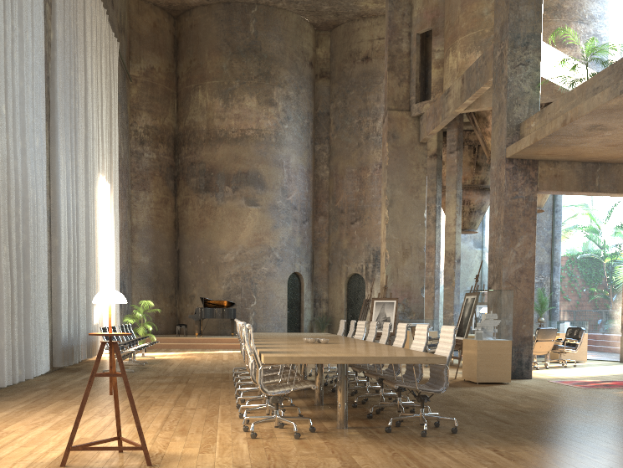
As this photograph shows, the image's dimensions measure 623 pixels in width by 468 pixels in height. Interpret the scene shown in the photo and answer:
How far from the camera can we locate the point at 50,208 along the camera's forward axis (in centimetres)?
1402

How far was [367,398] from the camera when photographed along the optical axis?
9245mm

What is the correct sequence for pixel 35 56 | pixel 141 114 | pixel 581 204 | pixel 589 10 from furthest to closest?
pixel 581 204 > pixel 141 114 > pixel 589 10 > pixel 35 56

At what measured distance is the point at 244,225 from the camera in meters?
25.9

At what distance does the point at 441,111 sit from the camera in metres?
18.2

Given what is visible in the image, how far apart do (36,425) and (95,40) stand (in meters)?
13.2

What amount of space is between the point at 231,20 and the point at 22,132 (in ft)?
52.8

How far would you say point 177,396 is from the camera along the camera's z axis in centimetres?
970

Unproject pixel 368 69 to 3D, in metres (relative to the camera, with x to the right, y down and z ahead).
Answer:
(2.04, -5.71, 27.38)

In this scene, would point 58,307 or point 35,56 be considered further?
point 58,307

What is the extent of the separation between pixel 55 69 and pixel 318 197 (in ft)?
48.8

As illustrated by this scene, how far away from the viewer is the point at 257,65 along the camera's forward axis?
26545 mm

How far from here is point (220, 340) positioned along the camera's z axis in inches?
915

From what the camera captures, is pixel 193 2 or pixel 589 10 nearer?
pixel 589 10

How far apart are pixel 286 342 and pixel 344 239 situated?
59.4 feet

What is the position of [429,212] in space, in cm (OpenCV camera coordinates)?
(334, -60, 2113)

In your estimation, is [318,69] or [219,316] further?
[318,69]

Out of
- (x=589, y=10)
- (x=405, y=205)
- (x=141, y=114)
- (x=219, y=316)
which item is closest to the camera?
(x=589, y=10)

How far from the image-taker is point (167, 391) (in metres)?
10.3

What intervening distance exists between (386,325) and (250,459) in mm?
4435

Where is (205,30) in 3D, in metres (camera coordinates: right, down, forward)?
(-3.58, -6.77, 26.87)

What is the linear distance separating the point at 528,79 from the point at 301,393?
6.94 meters

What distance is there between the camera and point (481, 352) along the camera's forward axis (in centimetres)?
1173
